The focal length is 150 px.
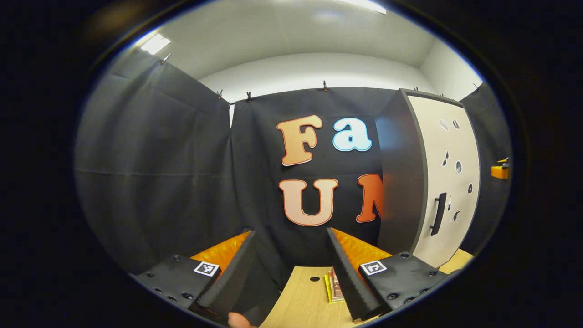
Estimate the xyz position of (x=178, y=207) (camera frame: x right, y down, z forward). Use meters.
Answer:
(-0.471, 0.203, 0.455)

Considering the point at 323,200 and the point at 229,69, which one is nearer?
the point at 323,200

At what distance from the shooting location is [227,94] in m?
1.233

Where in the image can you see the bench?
(304, 300)

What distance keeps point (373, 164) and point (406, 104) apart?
53.0cm

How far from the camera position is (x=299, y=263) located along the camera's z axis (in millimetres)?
833

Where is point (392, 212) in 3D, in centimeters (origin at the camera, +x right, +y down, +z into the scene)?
(44.3, 23.4, 48.8)

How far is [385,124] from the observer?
0.530 meters

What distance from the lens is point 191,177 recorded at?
0.576 metres

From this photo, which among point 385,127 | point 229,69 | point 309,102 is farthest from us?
point 229,69

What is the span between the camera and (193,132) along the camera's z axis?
63.7 centimetres

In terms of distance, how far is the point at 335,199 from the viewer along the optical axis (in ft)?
2.640

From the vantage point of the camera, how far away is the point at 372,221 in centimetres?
71.7

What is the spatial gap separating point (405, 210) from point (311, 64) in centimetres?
187.1

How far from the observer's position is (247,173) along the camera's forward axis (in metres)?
0.961

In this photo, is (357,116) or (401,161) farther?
(357,116)

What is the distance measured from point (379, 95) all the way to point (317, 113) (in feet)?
1.789

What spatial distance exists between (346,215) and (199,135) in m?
0.995
